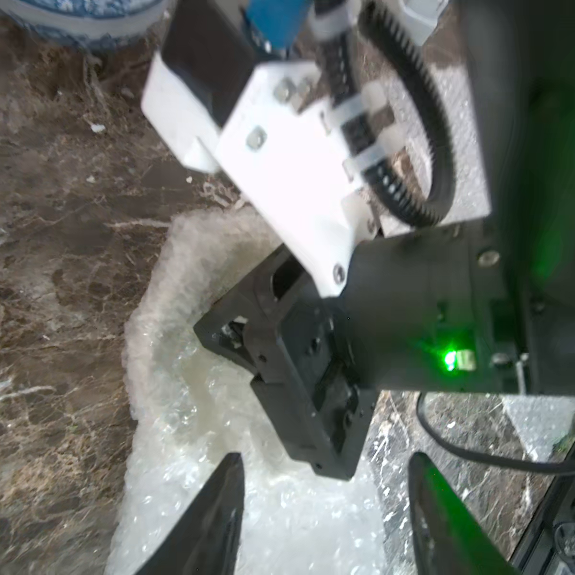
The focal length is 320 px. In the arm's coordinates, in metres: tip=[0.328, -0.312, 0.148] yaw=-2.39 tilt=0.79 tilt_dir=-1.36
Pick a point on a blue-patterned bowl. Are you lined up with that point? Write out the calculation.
Blue-patterned bowl: at (97, 25)
Where the gripper would land if lowered straight down: (309, 459)
Error right in the image ≈ -0.085 m
Error up in the image ≈ 0.180 m
Image right, in the arm's axes = (cos(yaw), sin(yaw)) = (cos(-2.39), sin(-2.39)) = (-0.731, -0.683)
Image up, in the arm's axes = (-sin(yaw), cos(yaw)) = (0.683, -0.731)
Move = error right * image right + error up * image up = -0.085 * (-0.731, -0.683) + 0.180 * (0.683, -0.731) = (0.185, -0.074) m
Target = tip + move = (0.328, -0.312) + (0.185, -0.074) = (0.513, -0.386) m
Distance to move = sqrt(0.185^2 + (-0.074)^2) = 0.199 m
Lined up (within 0.02 m)? 0.199 >= 0.02, so no
